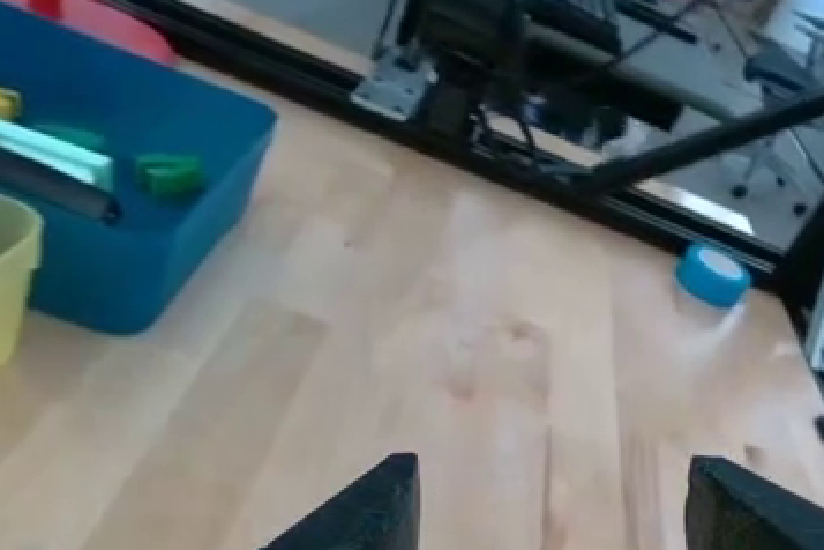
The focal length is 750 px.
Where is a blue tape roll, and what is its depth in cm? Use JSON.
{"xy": [712, 273], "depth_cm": 64.0}
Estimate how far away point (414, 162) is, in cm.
64.6
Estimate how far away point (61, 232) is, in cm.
33.0
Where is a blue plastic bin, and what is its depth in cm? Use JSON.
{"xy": [116, 271], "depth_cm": 34.4}
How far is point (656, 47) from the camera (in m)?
1.051
